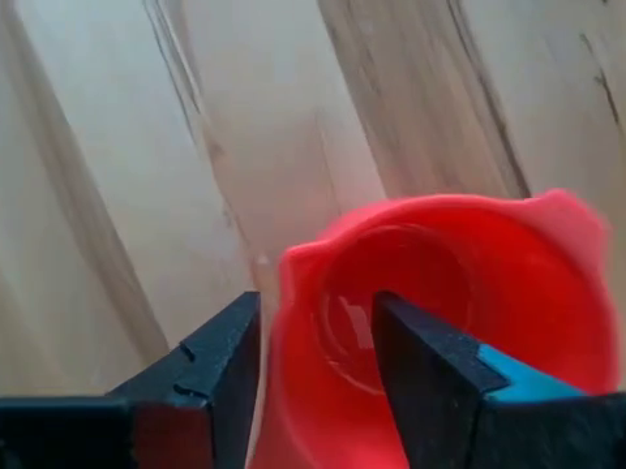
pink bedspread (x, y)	can't see any pink bedspread
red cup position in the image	470,300
